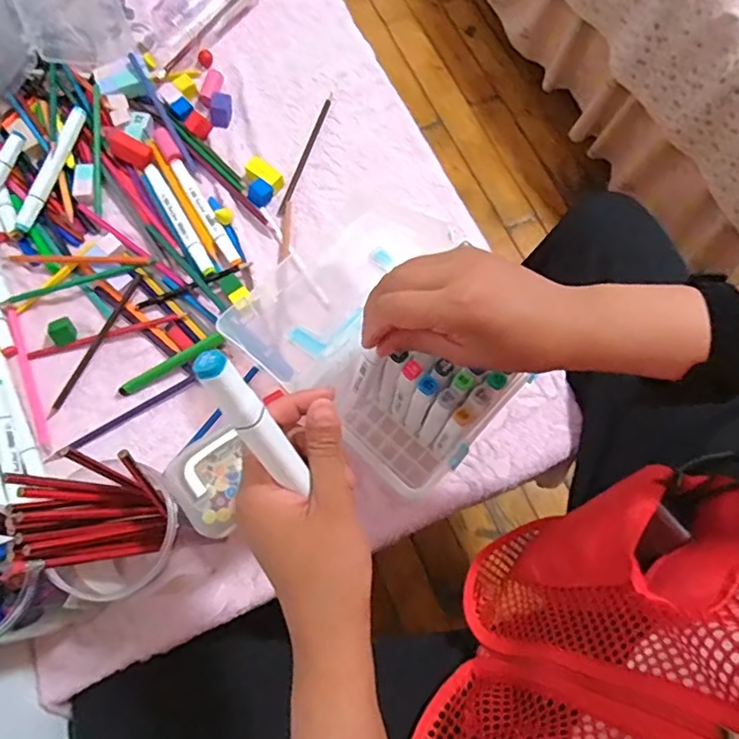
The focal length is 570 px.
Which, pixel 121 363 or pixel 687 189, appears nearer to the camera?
pixel 121 363

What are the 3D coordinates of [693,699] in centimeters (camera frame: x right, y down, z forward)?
(15.2, 15.4, 26.5)

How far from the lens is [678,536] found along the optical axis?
407 mm

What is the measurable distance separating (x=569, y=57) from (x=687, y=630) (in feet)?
3.626

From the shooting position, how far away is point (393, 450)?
53.5 centimetres

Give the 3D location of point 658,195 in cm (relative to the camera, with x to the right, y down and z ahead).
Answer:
(52.2, -31.4, 102.3)

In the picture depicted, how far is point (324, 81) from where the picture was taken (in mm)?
695

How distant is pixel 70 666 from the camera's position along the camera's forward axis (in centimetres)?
49.0

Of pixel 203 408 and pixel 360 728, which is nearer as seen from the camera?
pixel 360 728

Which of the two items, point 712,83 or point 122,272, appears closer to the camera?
point 122,272

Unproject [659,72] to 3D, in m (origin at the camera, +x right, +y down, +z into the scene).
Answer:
(0.463, -0.474, 0.905)

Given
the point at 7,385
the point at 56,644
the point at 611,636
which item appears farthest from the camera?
the point at 7,385

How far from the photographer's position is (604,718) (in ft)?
1.008

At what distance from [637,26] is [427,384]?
2.755ft

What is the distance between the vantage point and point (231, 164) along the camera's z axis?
65.0cm

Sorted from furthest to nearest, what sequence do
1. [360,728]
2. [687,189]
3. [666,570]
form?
1. [687,189]
2. [666,570]
3. [360,728]

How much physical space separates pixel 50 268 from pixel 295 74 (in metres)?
0.368

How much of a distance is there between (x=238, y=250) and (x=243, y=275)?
1.32 inches

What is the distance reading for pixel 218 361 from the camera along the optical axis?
0.241m

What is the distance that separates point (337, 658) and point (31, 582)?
0.250 m

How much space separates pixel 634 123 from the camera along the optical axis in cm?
98.9

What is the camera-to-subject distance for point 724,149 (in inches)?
34.11

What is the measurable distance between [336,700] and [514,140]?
3.950 ft
